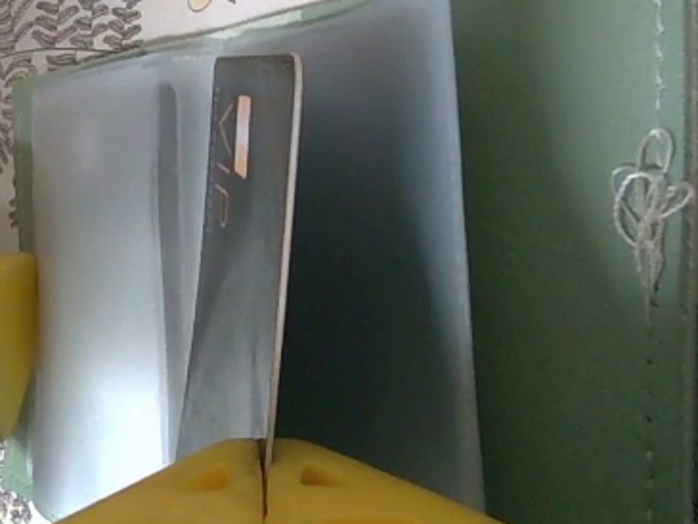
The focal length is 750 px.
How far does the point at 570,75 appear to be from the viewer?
9.4cm

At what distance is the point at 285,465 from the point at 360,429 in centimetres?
2.8

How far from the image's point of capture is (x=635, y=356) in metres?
0.09

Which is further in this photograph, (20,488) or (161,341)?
(20,488)

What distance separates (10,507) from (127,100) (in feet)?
0.39

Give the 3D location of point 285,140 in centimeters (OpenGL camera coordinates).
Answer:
(-0.8, 1.5, -8.9)

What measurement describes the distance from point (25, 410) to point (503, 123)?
135mm

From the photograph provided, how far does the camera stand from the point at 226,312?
107 mm

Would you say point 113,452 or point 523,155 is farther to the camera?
point 113,452

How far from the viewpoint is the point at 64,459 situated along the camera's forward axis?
16.5 cm

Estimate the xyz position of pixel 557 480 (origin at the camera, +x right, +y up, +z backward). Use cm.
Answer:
(2.5, -2.6, -9.6)

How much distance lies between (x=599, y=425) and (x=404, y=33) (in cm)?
5.5

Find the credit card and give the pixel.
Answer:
[243,253]

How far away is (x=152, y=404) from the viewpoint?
14.5 cm

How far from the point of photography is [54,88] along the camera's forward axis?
16.9cm

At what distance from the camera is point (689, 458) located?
87 millimetres

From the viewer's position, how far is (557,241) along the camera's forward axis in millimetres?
96

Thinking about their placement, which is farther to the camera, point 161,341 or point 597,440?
point 161,341

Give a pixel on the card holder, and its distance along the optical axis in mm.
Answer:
(555, 211), 96 mm
